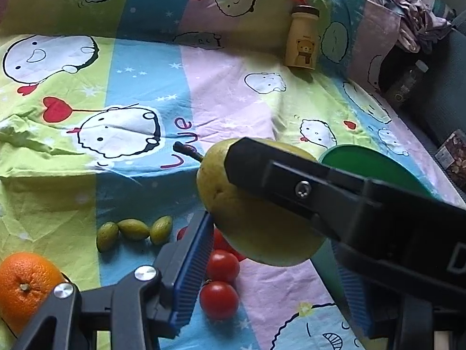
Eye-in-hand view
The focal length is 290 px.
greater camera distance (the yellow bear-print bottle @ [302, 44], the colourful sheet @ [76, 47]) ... yellow bear-print bottle
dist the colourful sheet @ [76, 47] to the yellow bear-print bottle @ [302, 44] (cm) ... 43
